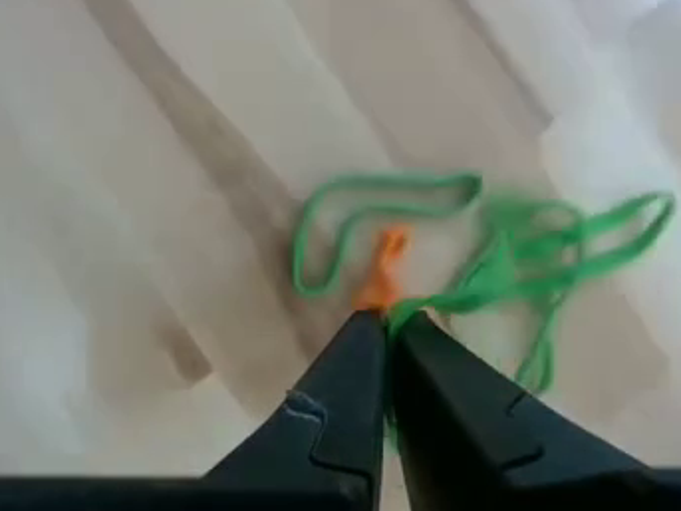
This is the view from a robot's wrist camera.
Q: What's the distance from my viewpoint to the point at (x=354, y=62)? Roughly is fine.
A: 22 centimetres
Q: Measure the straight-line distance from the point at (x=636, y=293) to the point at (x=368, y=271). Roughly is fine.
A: 10 centimetres
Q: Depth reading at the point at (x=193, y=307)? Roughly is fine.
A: 21 centimetres
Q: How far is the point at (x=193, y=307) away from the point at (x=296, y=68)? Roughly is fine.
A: 9 centimetres
